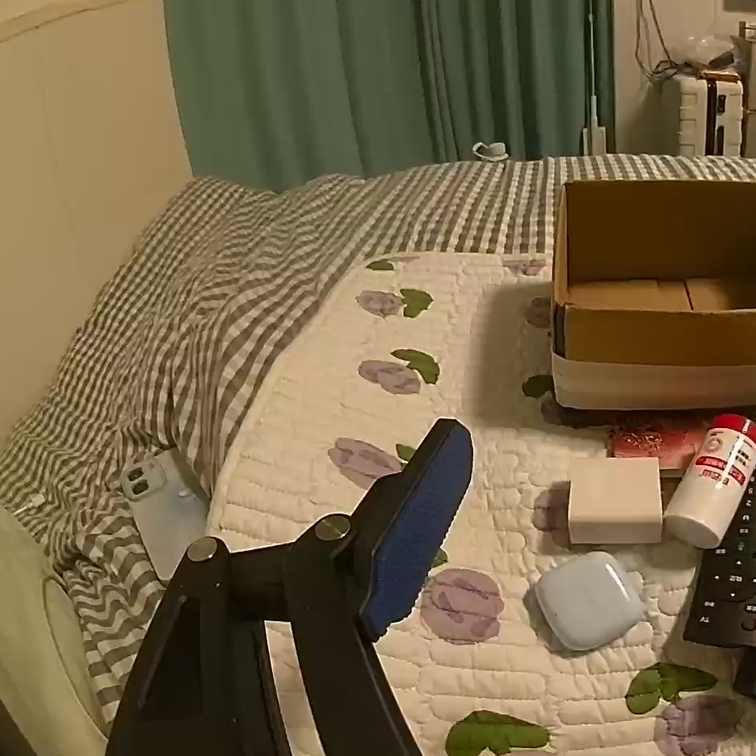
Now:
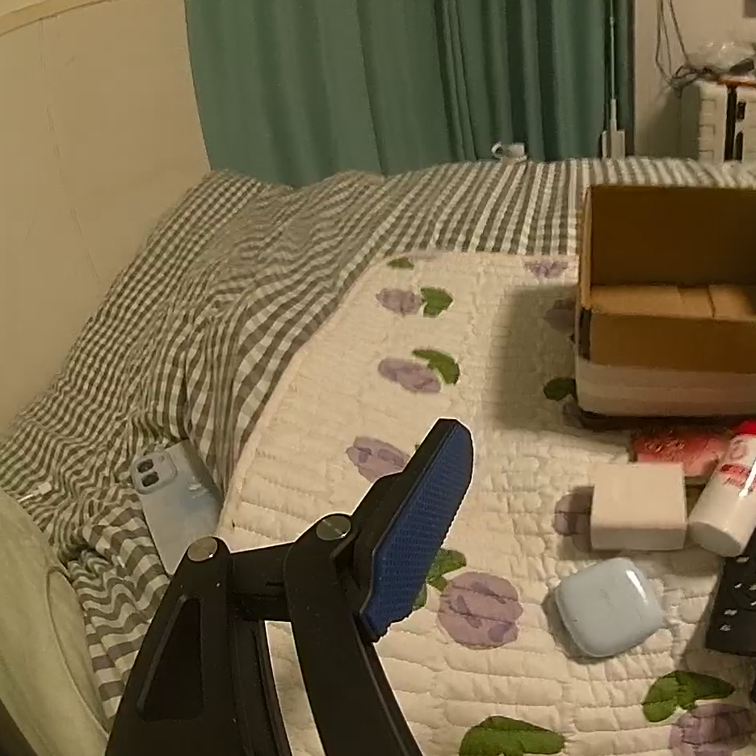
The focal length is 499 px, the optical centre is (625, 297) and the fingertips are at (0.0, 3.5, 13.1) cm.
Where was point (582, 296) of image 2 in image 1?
[556, 294]
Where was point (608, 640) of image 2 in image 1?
[589, 633]
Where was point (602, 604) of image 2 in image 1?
[582, 598]
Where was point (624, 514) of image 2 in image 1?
[602, 509]
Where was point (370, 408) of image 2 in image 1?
[352, 409]
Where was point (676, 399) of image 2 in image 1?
[653, 393]
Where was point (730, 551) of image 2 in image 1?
[708, 543]
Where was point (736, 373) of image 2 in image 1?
[712, 366]
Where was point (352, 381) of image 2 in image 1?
[334, 384]
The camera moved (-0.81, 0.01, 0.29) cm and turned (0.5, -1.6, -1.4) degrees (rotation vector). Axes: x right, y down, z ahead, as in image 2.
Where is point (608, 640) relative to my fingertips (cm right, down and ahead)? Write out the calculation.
Match in image 1: (589, 633)
Lens distortion: too large to triangulate
Estimated depth ≈ 21.0 cm
Right of the camera ≈ -0.9 cm
Down from the camera ≈ 17.4 cm
From the fingertips = (right, down, depth) − fingertips = (-0.9, 17.4, 21.0) − (0.0, 3.5, 13.1) = (-0.9, 13.9, 7.9) cm
Would closing now pinch that exact spot? no
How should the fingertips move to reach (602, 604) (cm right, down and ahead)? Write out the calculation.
Match in image 1: (582, 598)
Lens distortion: too large to triangulate
Estimated depth ≈ 22.3 cm
Right of the camera ≈ -1.2 cm
Down from the camera ≈ 15.9 cm
From the fingertips = (right, down, depth) − fingertips = (-1.2, 15.9, 22.3) − (0.0, 3.5, 13.1) = (-1.2, 12.4, 9.2) cm
Would closing now pinch that exact spot? no
